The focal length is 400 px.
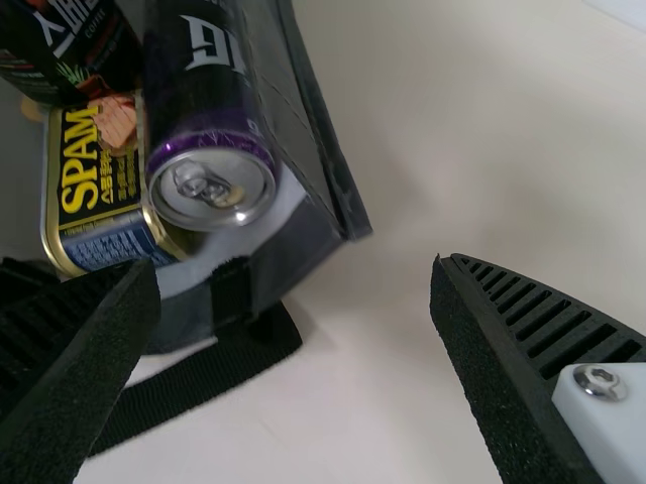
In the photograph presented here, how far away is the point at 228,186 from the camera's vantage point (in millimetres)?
177

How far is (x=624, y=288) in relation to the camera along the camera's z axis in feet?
0.60

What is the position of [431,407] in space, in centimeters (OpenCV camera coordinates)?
(4.9, 7.5, 17.8)

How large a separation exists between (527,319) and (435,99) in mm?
185

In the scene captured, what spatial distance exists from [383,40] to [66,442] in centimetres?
26.5

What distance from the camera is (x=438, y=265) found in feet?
0.36

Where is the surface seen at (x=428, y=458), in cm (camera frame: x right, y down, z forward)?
(4.6, 9.5, 17.1)

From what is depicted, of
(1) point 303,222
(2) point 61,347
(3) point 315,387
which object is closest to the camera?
(2) point 61,347

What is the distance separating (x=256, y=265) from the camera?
0.639ft

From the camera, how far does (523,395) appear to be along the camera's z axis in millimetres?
65

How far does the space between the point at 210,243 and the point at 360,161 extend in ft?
0.32

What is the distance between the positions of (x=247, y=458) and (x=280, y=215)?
0.371 ft

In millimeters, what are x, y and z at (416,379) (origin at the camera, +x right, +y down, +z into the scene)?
(43, 64, 183)

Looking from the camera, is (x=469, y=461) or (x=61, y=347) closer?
(x=61, y=347)

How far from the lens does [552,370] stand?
7.2 cm

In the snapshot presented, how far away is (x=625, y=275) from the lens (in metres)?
0.19

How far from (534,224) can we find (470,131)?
63mm

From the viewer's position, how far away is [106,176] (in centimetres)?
18.6

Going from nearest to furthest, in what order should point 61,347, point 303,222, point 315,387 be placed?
point 61,347 → point 303,222 → point 315,387

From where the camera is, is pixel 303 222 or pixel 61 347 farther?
pixel 303 222

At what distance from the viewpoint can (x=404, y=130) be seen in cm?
23.1

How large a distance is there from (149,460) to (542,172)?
24.5 cm

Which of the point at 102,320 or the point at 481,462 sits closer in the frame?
the point at 102,320
